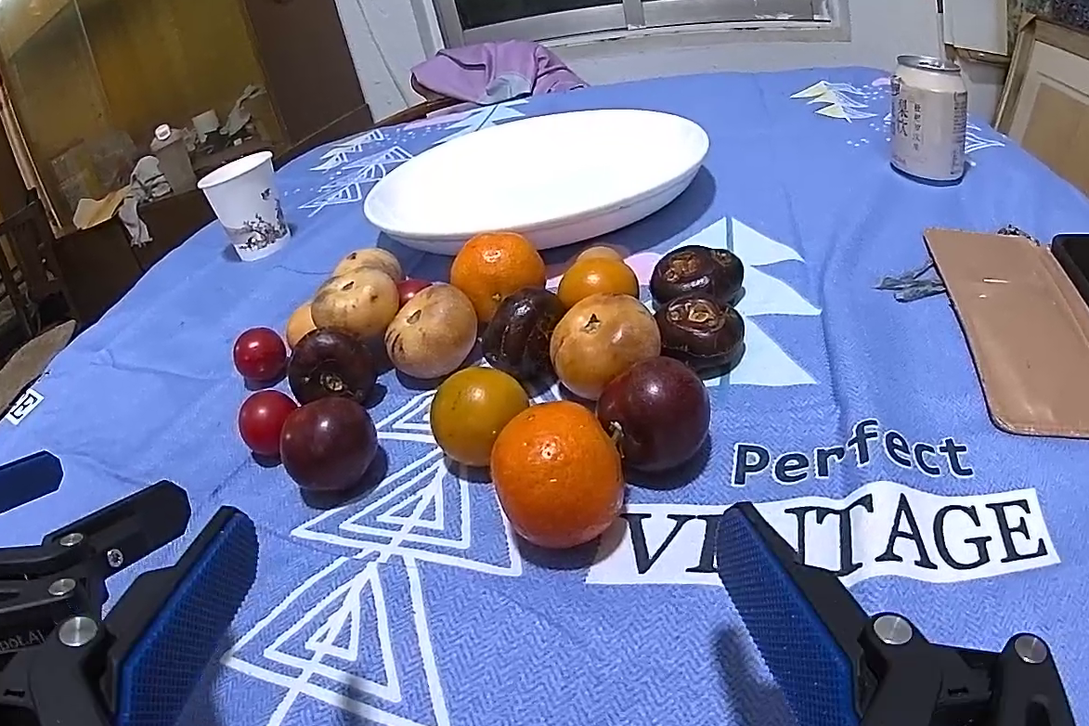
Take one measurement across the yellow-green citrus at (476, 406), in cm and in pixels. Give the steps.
Physical size ~ 3.7 cm
Opposite edges: (444, 453), (501, 370)
Apparent size = sqrt((501 - 444)**2 + (453 - 370)**2) = 101 px
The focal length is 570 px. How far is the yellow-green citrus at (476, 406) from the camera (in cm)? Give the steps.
Distance from the camera = focal length * physical size / apparent size = 570 * 3.7 / 101 = 20.9 cm
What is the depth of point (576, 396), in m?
0.24
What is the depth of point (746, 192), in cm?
36.2
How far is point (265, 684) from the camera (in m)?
0.15
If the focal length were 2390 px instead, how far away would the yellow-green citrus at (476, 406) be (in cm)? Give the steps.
Distance from the camera = focal length * physical size / apparent size = 2390 * 3.7 / 101 = 87.6 cm
